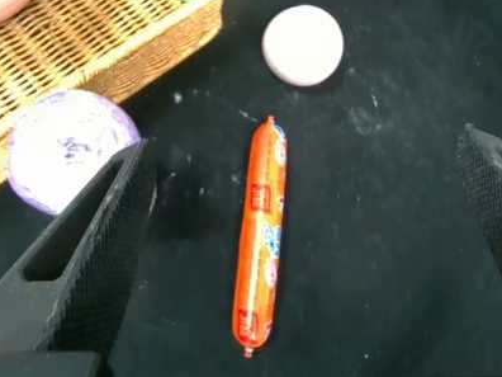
How far does the orange plastic-wrapped sausage at [259, 255] extend at its longest? (Unit: cm) Reply in plain English. I'd say 17.7 cm.
Exceeds 1.1 cm in width: the orange plastic-wrapped sausage at [259, 255]? Answer yes or no. yes
